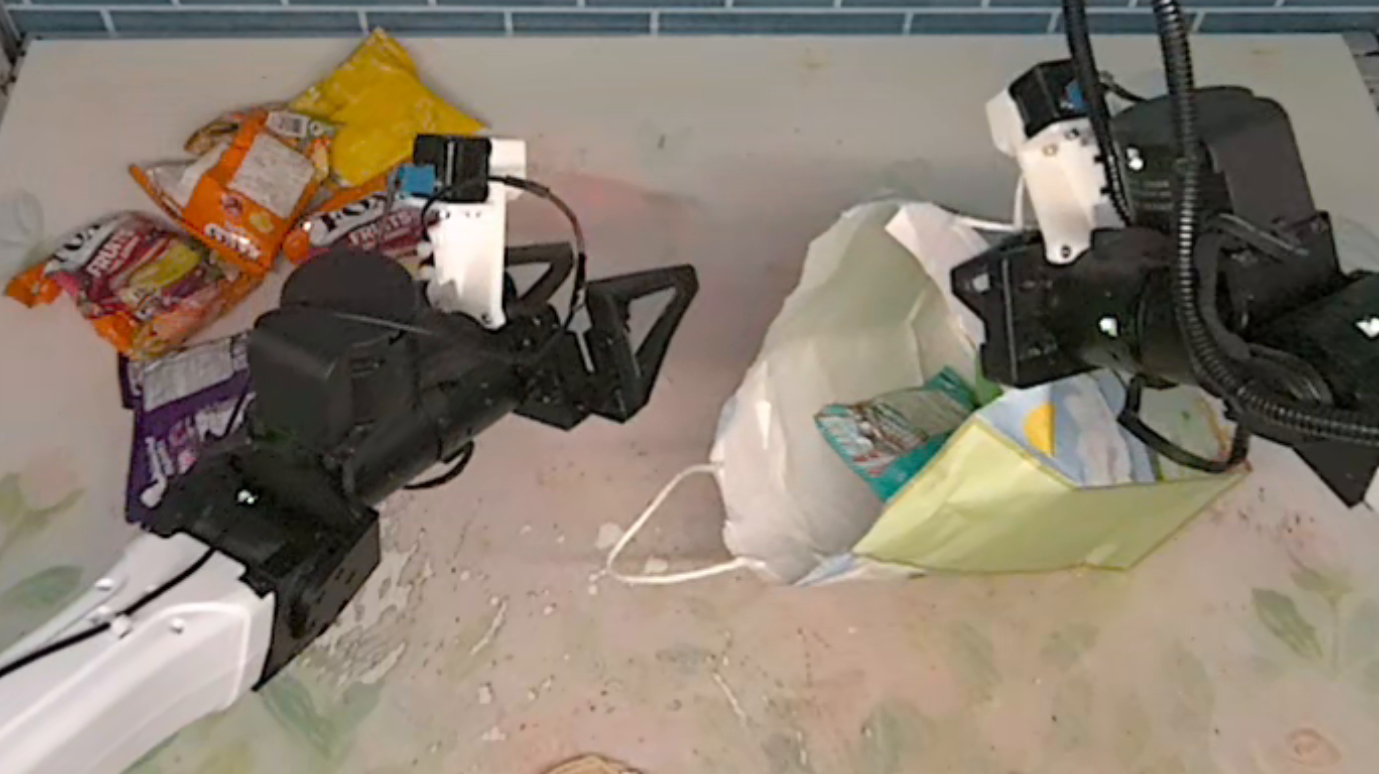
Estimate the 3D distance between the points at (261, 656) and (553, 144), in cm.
63.0
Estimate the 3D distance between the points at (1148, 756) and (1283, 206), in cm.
43.9
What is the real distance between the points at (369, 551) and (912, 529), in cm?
29.5
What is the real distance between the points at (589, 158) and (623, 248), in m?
0.089
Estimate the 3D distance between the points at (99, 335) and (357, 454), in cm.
43.8
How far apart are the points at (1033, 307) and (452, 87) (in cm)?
66.1
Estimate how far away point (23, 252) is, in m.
1.109
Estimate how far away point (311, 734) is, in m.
0.877
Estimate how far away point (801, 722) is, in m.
0.883
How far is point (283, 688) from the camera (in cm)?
89.9
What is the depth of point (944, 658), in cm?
91.0
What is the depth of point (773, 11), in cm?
126.8
